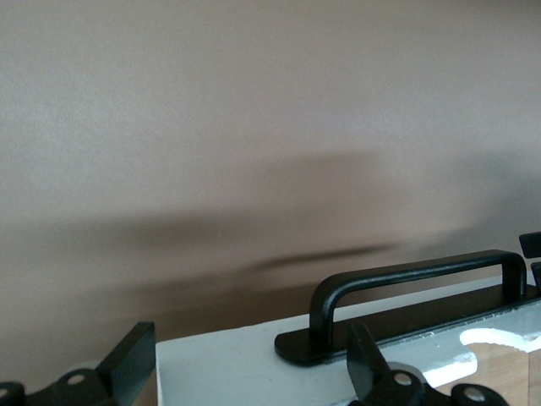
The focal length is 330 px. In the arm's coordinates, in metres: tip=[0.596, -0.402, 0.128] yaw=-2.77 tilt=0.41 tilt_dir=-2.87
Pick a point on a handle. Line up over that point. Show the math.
Handle: pixel (406, 279)
Going straight down, the gripper lands at: (201, 262)
Offset right in the picture ≈ 0.088 m
Offset up in the picture ≈ 0.016 m, after correcting for the viewing angle (in raw pixels, the point is below the landing spot)
Picture right, in the arm's axes = (cos(yaw), sin(yaw)) = (cos(-2.77), sin(-2.77)) = (-0.932, -0.363)
Picture up, in the arm's axes = (-sin(yaw), cos(yaw)) = (0.363, -0.932)
Move = offset right × picture right + offset up × picture up = 0.088 × (-0.932, -0.363) + 0.016 × (0.363, -0.932) = (-0.076, -0.047) m
Target = tip + move = (0.596, -0.402) + (-0.076, -0.047) = (0.520, -0.449) m
Distance to move = √((-0.076)² + (-0.047)²) = 0.089 m
Lined up before moving (within 0.02 m)? 0.089 ≥ 0.02, so no
